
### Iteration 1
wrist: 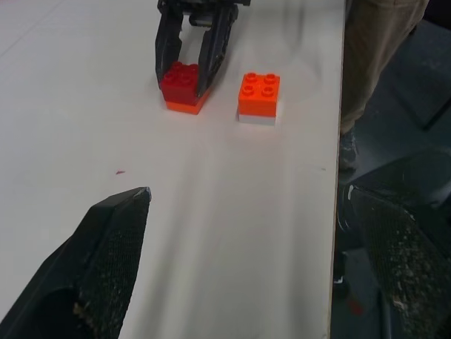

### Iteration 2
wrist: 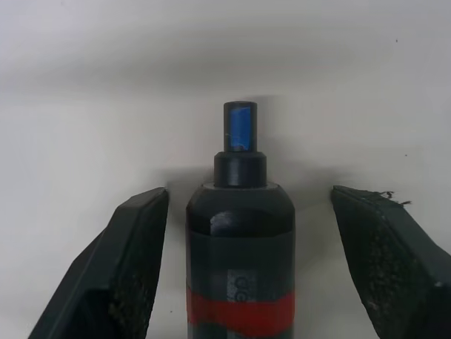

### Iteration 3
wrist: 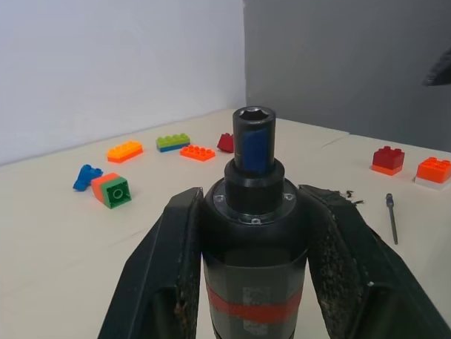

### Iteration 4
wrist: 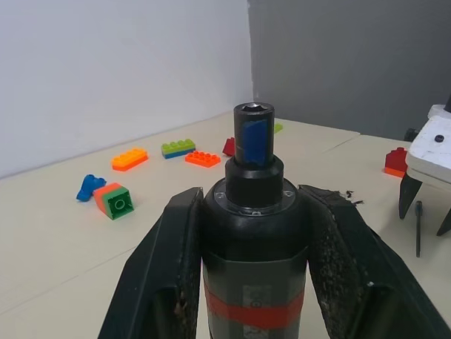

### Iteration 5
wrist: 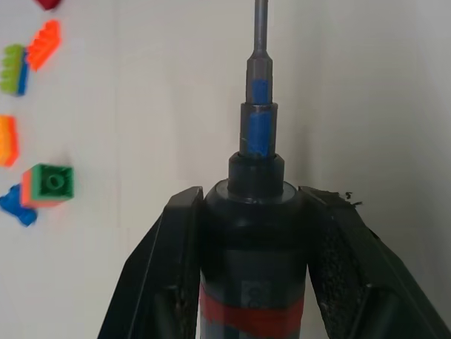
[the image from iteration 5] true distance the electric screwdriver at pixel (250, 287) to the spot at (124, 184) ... 0.17 meters.
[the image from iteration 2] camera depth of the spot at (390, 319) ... 0.07 meters.
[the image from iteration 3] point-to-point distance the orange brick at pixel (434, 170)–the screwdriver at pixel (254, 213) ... 0.39 meters.
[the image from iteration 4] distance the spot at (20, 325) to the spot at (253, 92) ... 0.77 meters.
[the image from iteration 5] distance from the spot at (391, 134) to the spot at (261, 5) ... 0.08 meters.
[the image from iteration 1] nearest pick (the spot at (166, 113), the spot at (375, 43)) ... The spot at (166, 113).
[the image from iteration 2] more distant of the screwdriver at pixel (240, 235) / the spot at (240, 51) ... The spot at (240, 51).
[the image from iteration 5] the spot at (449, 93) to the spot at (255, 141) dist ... 0.08 meters.
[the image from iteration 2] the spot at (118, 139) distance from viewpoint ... 0.11 meters.
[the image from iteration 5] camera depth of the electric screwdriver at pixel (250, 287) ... 0.08 meters.
